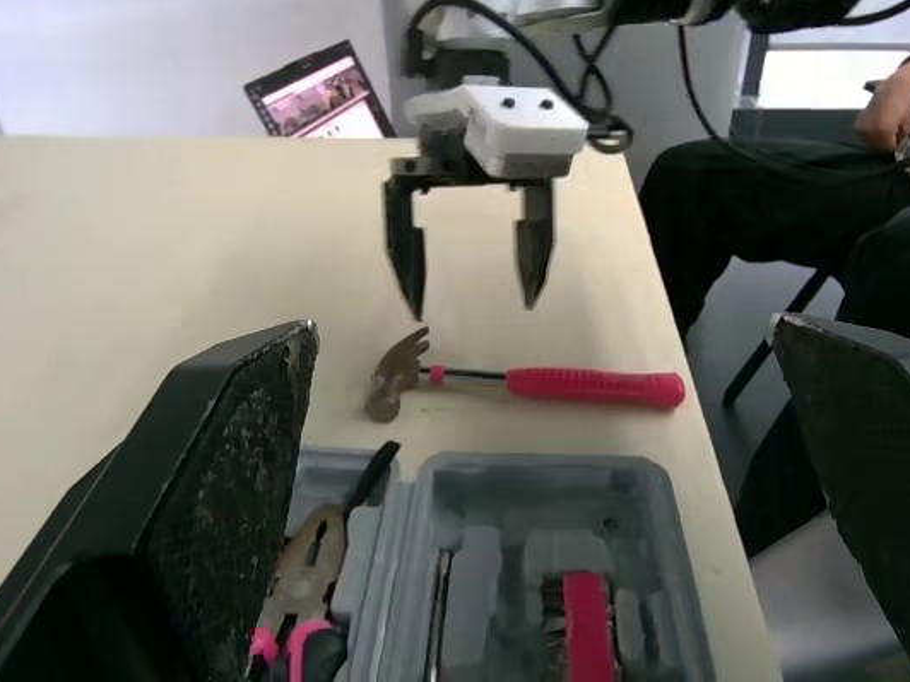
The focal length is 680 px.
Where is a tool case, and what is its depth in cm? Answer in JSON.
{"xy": [522, 520], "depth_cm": 30.1}
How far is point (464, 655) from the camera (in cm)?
24.6
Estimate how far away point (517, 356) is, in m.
0.411
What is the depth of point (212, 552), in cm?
6.6
